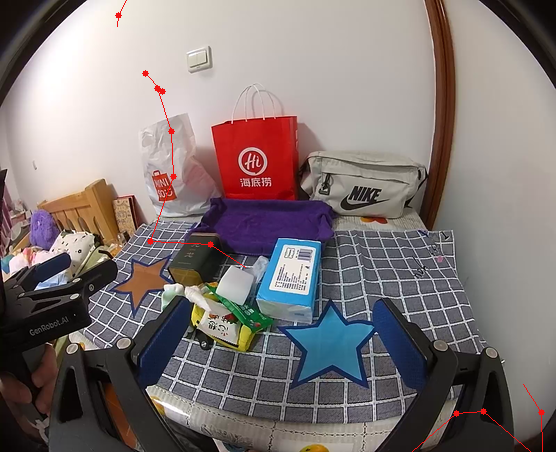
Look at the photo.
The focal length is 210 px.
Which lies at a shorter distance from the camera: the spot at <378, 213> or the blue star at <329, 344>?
The blue star at <329, 344>.
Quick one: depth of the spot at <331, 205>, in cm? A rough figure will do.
60cm.
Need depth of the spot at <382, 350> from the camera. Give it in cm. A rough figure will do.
28cm.
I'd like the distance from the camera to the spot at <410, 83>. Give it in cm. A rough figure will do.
46cm.
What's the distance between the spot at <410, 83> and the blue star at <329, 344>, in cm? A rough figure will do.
76cm.
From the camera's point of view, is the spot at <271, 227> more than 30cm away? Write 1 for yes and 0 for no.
1
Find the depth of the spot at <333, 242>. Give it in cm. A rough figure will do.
51cm.
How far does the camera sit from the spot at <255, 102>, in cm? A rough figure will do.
58cm.
